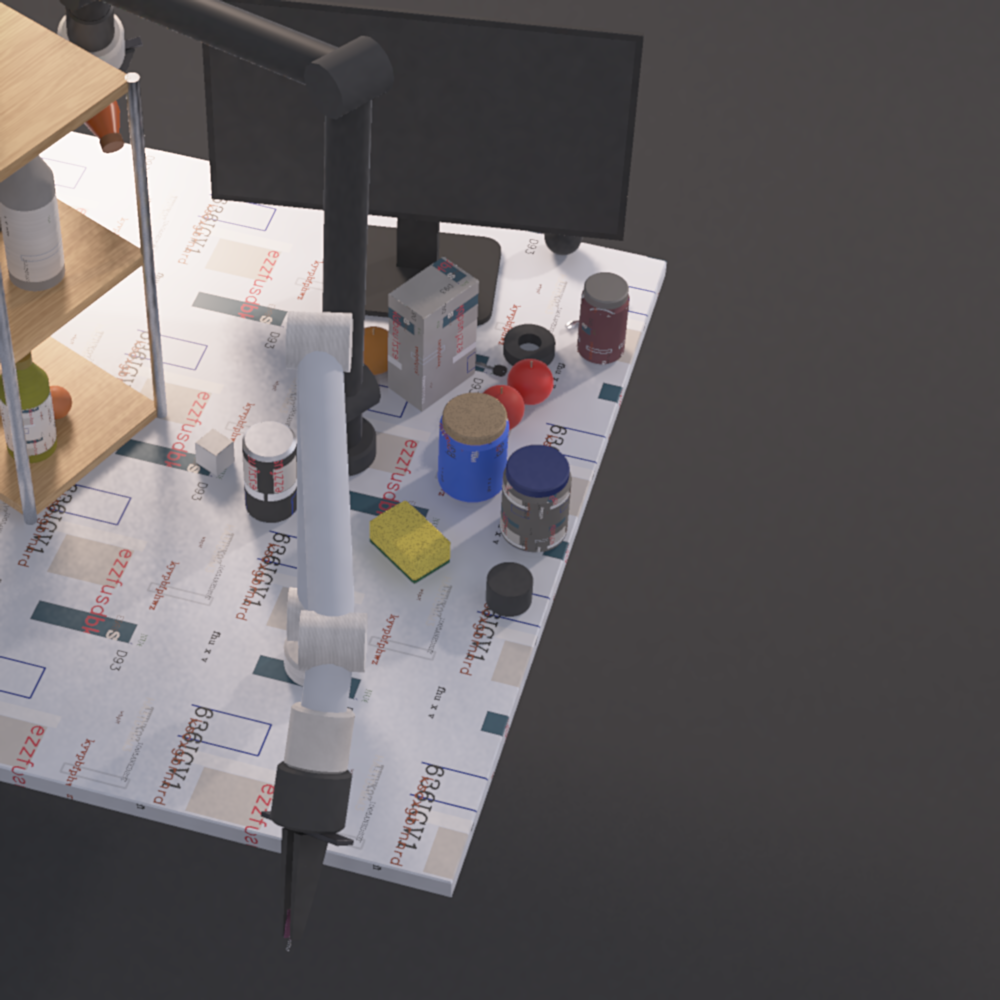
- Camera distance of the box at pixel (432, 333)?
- It's roughly 3.24 m from the lens.
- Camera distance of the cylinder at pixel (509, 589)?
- It's roughly 3.10 m from the lens.
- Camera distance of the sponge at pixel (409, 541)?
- It's roughly 3.14 m from the lens.
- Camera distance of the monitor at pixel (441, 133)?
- It's roughly 3.30 m from the lens.
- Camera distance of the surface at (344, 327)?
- It's roughly 2.76 m from the lens.
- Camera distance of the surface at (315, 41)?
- It's roughly 2.82 m from the lens.
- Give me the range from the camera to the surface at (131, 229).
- It's about 3.54 m away.
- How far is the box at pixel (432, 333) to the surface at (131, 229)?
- 0.54 m or so.
